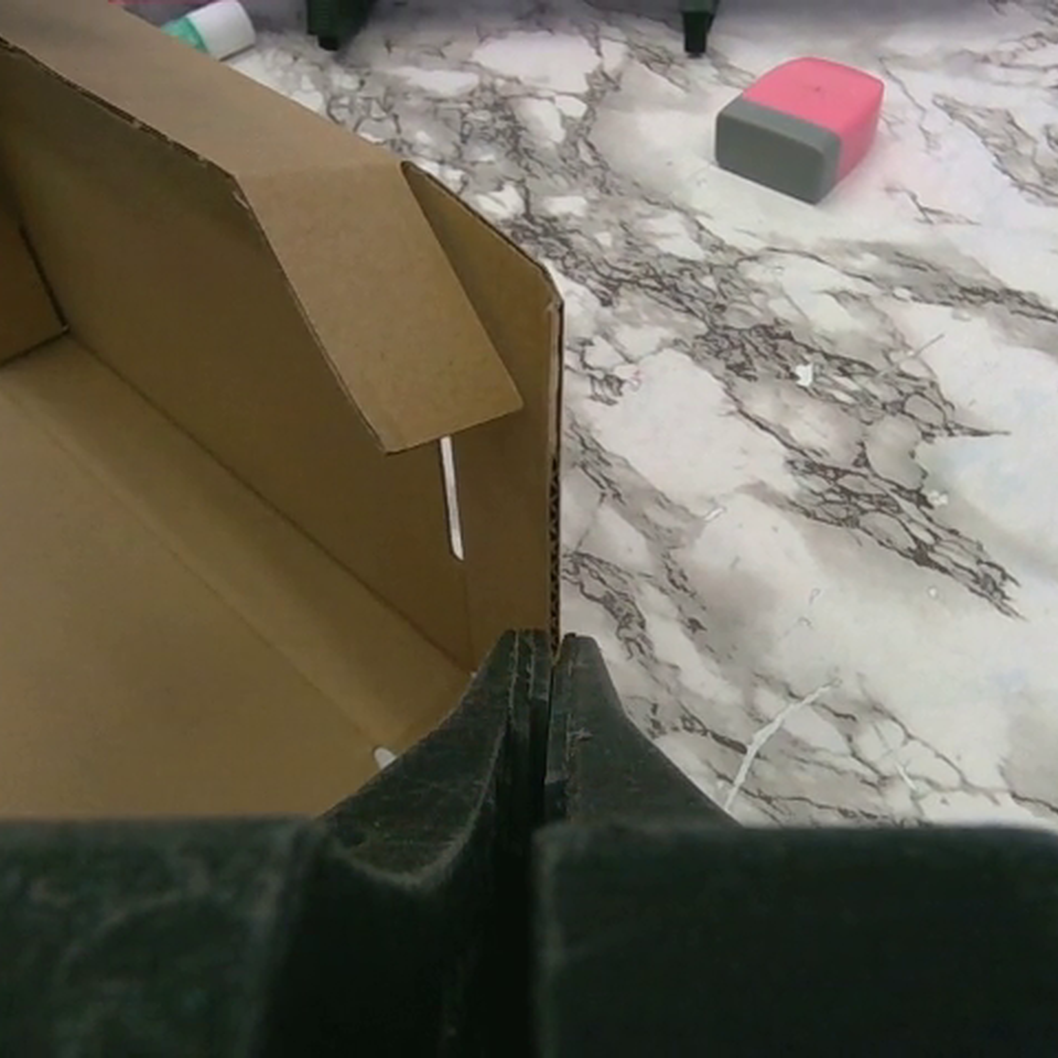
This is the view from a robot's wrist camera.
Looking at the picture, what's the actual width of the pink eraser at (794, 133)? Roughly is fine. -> 2 in
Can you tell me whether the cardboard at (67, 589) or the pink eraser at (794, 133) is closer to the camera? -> the cardboard
